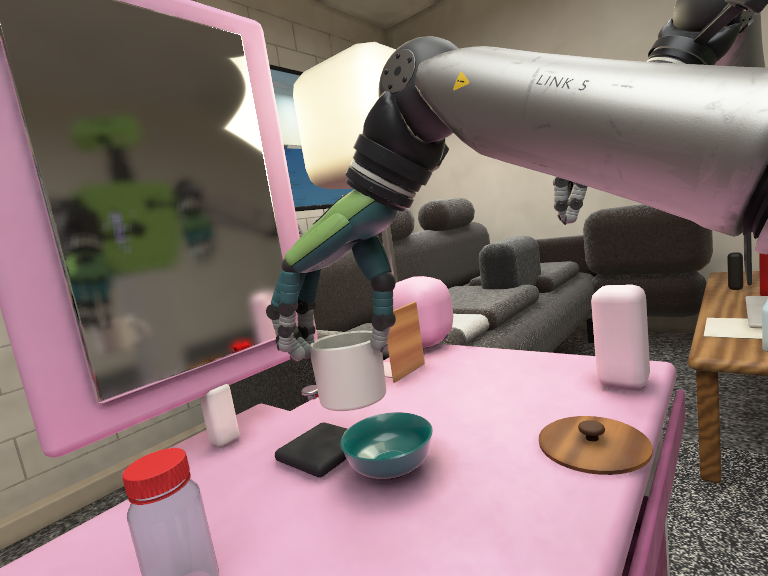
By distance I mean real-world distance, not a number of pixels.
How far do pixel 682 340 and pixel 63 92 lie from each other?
3409 millimetres

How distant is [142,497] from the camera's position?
0.35 m

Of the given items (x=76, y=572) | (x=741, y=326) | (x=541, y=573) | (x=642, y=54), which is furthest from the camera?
(x=642, y=54)

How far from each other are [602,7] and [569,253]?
168.3 cm

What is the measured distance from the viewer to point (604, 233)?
8.908 feet

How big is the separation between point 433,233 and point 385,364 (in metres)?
2.06

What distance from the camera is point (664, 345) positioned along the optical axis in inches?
110.69

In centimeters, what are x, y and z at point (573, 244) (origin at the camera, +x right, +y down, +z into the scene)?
(135.7, -31.1, 301.9)

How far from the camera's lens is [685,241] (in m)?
2.46

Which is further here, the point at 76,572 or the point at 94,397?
the point at 94,397

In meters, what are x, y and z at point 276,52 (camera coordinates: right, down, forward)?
(-0.765, -1.676, 3.001)

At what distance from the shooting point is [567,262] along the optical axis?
291.7cm

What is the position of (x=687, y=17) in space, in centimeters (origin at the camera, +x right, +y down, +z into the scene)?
(32.0, -28.5, 44.5)

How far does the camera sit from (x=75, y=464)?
80.79 inches

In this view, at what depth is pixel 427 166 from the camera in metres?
0.33

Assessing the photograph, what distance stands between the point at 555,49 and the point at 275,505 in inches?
141.12

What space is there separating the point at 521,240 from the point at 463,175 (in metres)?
1.51

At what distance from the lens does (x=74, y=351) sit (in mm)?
517

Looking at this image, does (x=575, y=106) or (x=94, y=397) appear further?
(x=94, y=397)

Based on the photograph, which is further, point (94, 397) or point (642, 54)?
point (642, 54)

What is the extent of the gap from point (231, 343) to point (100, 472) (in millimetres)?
1937

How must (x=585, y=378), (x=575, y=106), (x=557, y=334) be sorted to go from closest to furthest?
(x=575, y=106) → (x=585, y=378) → (x=557, y=334)

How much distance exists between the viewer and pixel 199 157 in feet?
2.08
